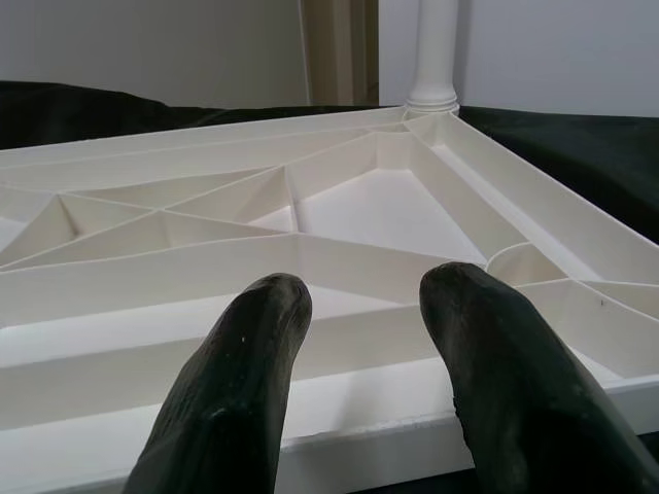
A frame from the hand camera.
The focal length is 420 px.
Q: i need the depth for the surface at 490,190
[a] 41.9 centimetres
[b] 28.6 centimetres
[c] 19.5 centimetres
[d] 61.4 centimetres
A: b
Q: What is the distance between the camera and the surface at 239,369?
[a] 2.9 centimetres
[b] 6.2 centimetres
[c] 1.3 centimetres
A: b
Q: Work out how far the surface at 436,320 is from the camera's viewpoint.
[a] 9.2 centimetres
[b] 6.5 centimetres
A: a
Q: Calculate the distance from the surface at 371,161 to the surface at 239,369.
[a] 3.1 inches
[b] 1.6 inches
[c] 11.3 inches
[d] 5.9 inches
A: c
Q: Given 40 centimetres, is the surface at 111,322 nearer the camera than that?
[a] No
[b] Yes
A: b
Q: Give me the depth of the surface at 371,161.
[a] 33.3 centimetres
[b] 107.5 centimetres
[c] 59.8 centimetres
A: a
